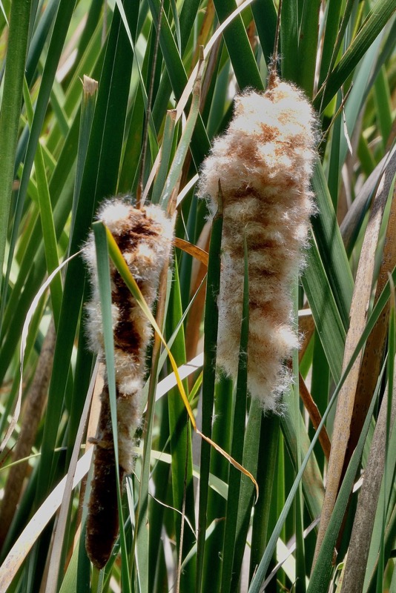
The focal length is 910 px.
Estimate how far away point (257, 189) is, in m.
0.513
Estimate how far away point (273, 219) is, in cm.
51.6
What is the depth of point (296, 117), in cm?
52.4
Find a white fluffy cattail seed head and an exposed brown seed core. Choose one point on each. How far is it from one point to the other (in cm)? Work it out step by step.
White fluffy cattail seed head: at (267, 228), depth ≈ 51.6 cm
Exposed brown seed core: at (128, 356), depth ≈ 45.6 cm
Difference across the image ≈ 10.1 cm
Depth difference = 51.6 - 45.6 = 6.0 cm
Distance = √(difference across the image² + depth difference²) = √(10.1² + 6.0²) = 11.7 cm
